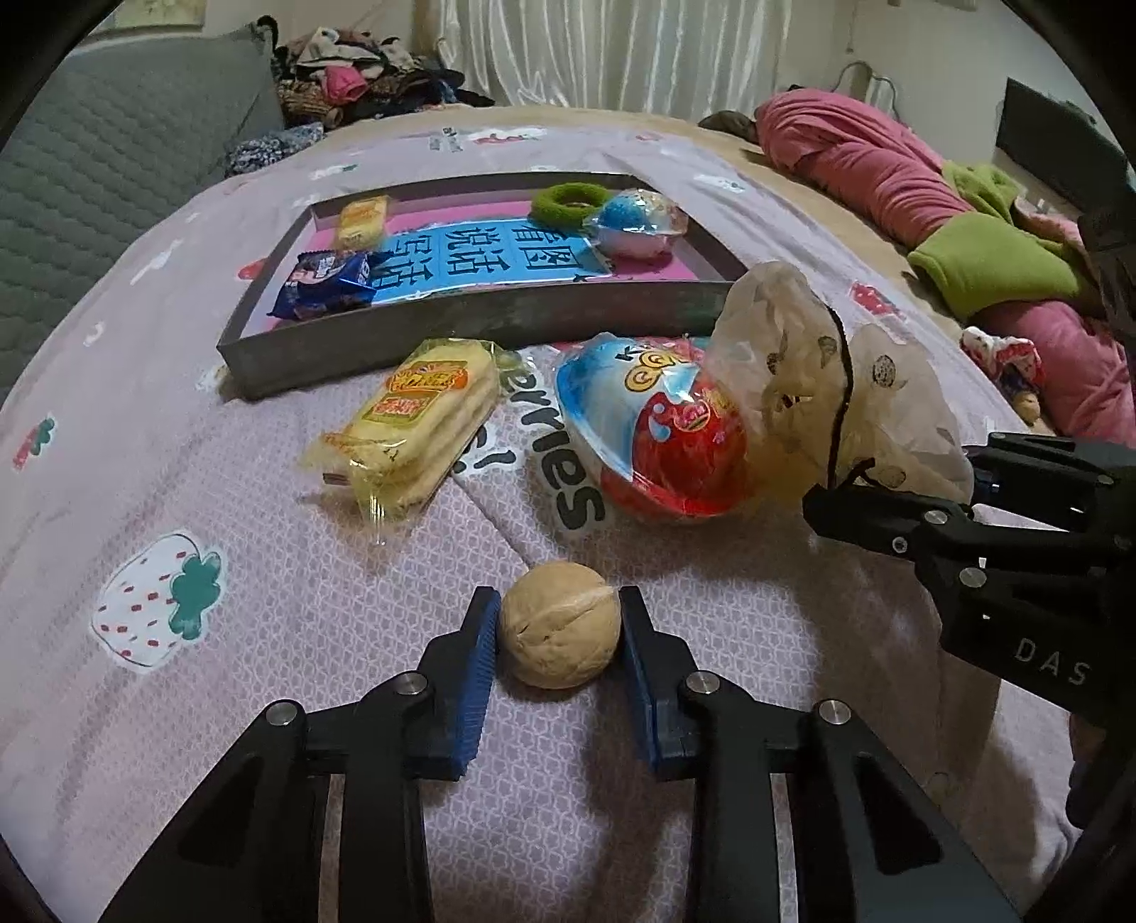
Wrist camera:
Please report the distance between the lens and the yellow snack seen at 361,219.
~258 mm
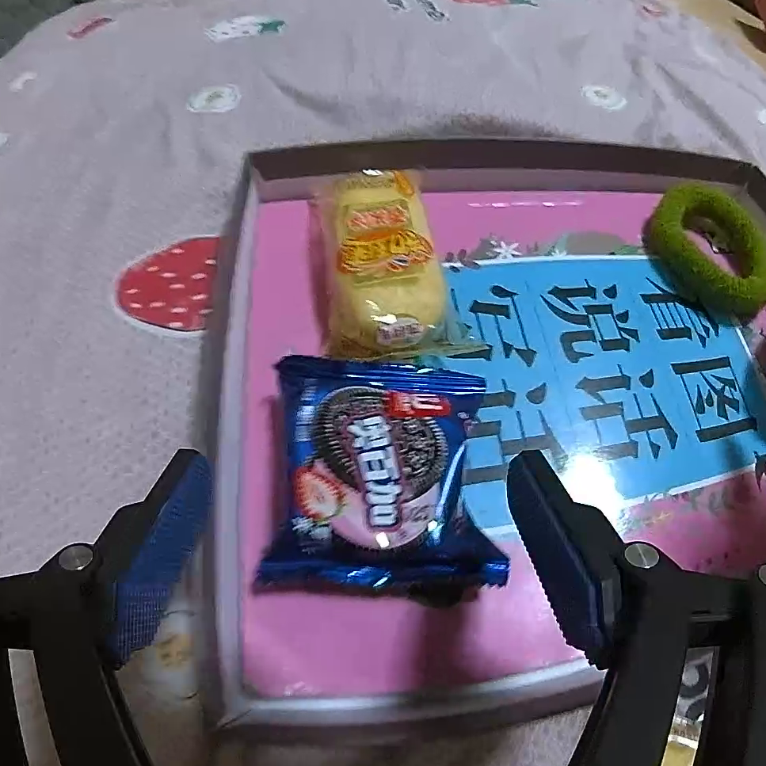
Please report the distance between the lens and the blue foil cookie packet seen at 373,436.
~140 mm
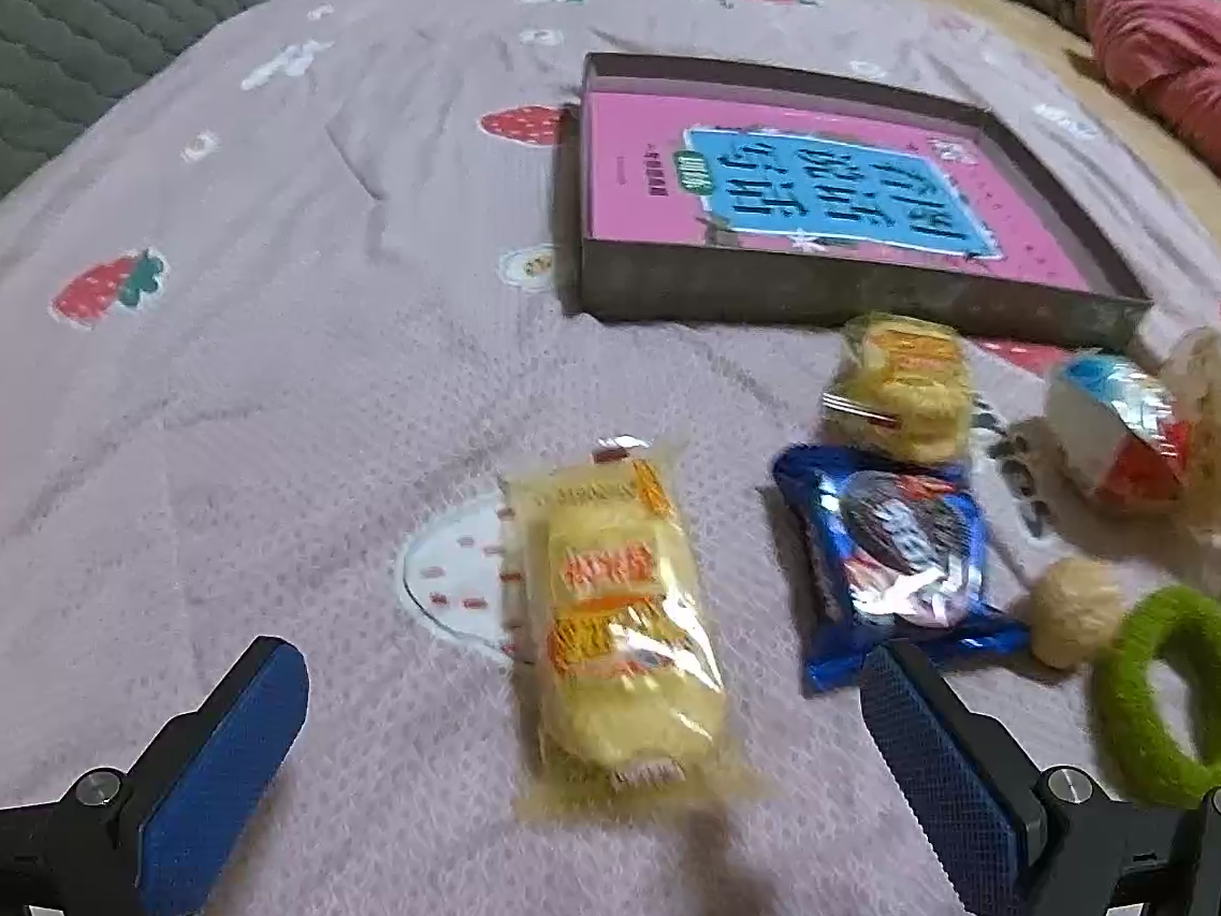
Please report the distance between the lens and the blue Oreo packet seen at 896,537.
~172 mm
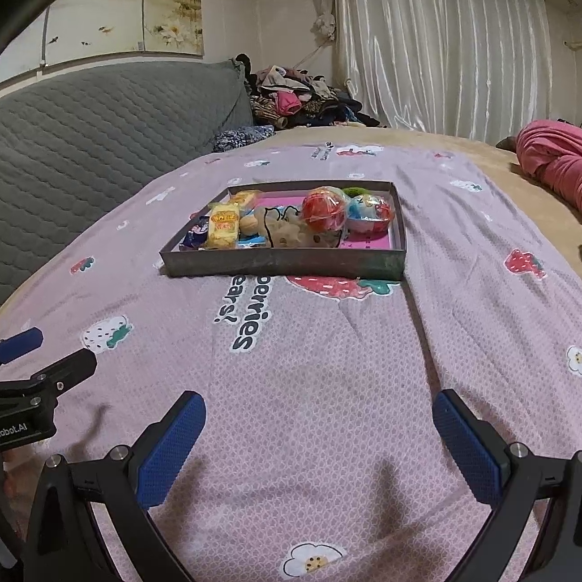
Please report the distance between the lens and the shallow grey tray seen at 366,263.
~277 mm
